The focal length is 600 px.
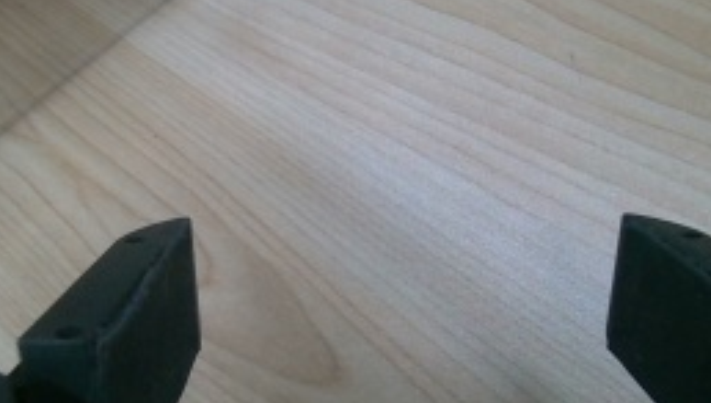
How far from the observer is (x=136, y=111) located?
0.16 m

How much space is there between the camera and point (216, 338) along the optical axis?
5.12 inches

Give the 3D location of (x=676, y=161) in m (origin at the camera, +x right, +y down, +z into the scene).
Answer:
(0.077, -0.010, 0.143)

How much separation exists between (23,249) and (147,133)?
0.136 ft

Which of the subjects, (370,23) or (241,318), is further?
(370,23)

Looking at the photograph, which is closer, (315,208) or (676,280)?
(676,280)

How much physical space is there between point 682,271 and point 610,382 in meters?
0.05

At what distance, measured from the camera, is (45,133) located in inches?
6.30

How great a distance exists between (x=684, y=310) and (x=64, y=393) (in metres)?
0.08

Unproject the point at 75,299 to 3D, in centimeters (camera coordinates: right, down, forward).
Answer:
(-3.3, 1.2, 7.1)

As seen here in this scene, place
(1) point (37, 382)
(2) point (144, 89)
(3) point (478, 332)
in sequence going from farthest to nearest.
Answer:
(2) point (144, 89) → (3) point (478, 332) → (1) point (37, 382)

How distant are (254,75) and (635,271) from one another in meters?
0.11

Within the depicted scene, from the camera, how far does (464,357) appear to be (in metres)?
0.12

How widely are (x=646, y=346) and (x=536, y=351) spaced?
39 millimetres

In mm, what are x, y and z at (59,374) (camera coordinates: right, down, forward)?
(-31, 18, 63)

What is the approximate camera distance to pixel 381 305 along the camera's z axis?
13.1 cm

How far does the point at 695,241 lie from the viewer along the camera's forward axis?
0.276 feet

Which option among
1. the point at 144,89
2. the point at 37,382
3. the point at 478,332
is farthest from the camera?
the point at 144,89

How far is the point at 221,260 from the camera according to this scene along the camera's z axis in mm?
139

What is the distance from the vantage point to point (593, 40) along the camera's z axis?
6.38 inches

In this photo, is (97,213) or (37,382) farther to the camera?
(97,213)

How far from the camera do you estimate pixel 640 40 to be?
16.1 centimetres
